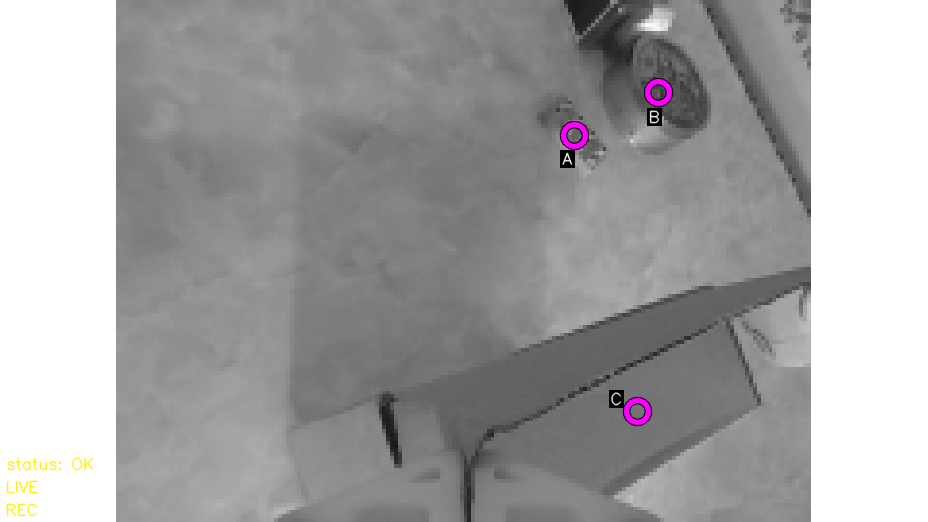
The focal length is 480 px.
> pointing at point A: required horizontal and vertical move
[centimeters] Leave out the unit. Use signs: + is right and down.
8.6, -1.9
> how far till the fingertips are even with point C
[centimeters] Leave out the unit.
5.7
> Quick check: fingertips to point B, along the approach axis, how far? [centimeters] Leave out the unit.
37.8
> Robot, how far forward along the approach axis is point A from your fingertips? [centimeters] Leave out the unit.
34.0
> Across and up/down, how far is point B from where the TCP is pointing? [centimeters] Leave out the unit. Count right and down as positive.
16.3, -5.0
